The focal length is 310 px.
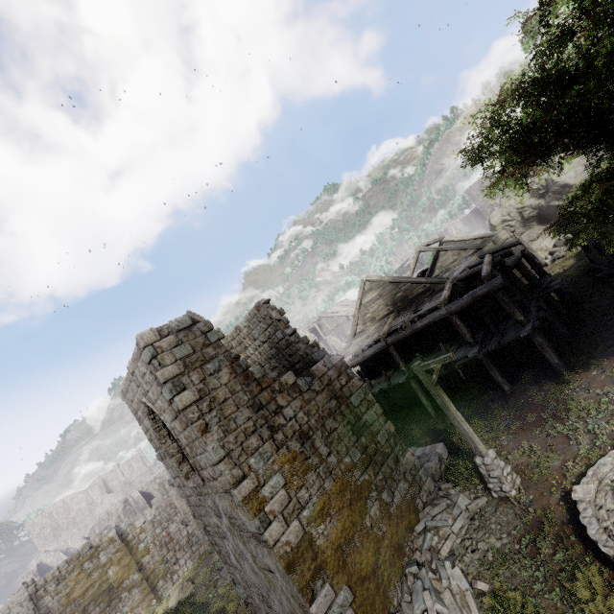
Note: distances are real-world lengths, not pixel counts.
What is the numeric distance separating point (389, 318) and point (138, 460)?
78.5m

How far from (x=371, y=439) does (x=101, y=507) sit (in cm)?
7317

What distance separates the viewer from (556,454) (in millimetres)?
9711

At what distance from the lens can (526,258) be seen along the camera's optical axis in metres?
18.2

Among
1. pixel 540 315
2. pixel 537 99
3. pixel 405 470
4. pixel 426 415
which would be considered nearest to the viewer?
pixel 537 99

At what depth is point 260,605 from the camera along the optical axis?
10508 mm

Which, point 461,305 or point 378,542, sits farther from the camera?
point 461,305

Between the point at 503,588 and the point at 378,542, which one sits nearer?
the point at 503,588

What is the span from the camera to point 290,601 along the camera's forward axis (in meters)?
8.29

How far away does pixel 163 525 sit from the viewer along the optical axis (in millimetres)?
23562

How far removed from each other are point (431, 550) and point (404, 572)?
1045 millimetres

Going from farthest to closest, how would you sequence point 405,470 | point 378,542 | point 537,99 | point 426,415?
point 426,415, point 405,470, point 378,542, point 537,99

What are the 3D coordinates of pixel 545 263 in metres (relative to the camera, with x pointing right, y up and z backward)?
(21.06, 3.86, -27.12)

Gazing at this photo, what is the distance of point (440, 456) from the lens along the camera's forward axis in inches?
513

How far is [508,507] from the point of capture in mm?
9273

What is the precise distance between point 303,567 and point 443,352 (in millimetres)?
11814

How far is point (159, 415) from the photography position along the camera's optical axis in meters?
9.79

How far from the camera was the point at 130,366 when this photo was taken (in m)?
10.1

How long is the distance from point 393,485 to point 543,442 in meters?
5.34

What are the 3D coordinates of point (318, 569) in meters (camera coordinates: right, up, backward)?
(0.29, -6.93, -8.11)

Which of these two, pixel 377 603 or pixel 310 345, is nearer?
pixel 377 603

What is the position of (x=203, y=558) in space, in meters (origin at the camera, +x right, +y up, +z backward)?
(-7.64, -18.65, -22.73)

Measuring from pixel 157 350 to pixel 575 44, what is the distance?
47.5ft
